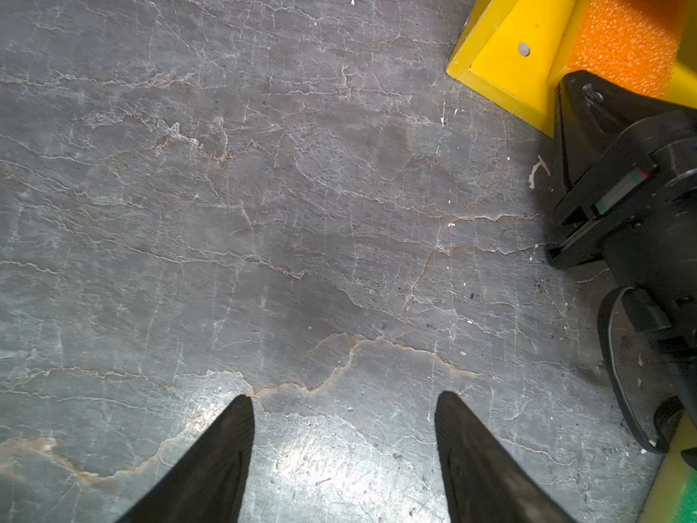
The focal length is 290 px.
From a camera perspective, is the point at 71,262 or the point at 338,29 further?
the point at 338,29

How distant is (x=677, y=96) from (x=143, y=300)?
0.394 m

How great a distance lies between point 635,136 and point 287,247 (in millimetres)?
172

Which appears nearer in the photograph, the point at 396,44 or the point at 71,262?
the point at 71,262

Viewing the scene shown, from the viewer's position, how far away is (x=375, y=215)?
0.186 m

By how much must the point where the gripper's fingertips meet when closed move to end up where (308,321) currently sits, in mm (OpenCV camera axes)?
(-22, -14, 77)

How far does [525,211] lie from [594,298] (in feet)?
0.243

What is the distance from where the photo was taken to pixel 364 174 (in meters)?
0.187

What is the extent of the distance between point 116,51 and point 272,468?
24.5 centimetres

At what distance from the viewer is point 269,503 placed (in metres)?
0.161

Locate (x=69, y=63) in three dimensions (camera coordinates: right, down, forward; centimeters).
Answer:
(-16.4, -10.9, 16.6)

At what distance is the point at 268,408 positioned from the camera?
0.165m

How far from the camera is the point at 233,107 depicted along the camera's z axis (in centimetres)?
17.8

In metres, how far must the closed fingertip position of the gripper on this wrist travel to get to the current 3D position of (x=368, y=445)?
0.092

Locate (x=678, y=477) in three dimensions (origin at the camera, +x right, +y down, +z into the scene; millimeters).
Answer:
(207, 126, 191)

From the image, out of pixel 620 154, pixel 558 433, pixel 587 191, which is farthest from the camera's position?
pixel 558 433

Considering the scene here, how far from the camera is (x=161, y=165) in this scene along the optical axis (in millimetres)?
168

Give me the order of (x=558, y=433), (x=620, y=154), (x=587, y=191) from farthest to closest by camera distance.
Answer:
(x=558, y=433)
(x=587, y=191)
(x=620, y=154)

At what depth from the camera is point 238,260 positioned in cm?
17.0

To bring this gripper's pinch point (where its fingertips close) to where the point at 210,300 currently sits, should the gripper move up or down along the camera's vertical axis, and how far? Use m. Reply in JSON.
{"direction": "up", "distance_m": 0.027}

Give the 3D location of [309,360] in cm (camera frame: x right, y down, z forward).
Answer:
(-2.2, 5.3, 17.1)

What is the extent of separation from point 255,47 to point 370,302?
0.558 ft

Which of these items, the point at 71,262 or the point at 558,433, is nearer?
the point at 71,262

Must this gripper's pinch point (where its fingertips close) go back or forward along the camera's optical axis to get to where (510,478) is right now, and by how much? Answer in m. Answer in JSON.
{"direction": "back", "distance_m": 0.033}

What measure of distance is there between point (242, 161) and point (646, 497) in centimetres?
32.5

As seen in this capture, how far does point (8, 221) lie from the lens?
15.4 centimetres

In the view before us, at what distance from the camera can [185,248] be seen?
0.166m
